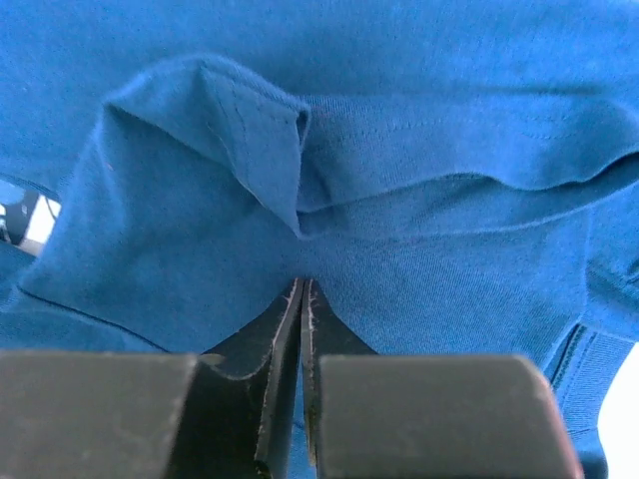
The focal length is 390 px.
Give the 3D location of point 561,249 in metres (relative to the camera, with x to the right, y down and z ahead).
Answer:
(0.094, 0.002, 0.150)

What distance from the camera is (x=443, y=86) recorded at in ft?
0.44

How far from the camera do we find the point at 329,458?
1.18 inches

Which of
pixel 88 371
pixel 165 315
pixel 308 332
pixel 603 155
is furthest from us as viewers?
pixel 165 315

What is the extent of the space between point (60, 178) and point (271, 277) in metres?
0.09

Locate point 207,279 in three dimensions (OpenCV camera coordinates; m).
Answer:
(-0.044, 0.014, 0.153)

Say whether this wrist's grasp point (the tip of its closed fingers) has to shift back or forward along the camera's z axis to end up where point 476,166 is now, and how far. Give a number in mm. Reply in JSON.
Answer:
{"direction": "back", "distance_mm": 20}

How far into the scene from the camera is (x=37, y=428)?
31 millimetres

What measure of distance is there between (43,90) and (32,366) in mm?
143

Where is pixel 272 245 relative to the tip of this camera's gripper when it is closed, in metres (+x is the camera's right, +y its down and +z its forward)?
(-0.012, -0.016, 0.000)

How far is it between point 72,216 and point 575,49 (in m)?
0.18

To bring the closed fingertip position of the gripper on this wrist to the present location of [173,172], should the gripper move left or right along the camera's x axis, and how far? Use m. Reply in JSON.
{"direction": "left", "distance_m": 0.046}

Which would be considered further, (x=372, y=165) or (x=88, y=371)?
(x=372, y=165)

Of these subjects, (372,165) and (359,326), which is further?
(359,326)

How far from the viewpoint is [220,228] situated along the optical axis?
5.84 inches

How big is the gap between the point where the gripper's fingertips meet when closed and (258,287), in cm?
1.8

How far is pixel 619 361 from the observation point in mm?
168

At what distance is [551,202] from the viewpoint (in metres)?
0.14

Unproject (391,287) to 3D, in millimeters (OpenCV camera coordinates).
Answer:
(28, 16, 152)

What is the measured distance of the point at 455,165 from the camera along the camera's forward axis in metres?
0.13

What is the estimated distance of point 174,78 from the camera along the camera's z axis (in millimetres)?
120

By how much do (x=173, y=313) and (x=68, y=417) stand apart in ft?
0.43

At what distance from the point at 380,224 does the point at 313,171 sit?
0.102ft

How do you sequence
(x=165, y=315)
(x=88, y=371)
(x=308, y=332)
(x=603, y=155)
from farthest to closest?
(x=165, y=315), (x=603, y=155), (x=308, y=332), (x=88, y=371)

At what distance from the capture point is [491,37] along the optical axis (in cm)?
13.0

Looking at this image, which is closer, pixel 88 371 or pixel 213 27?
pixel 88 371
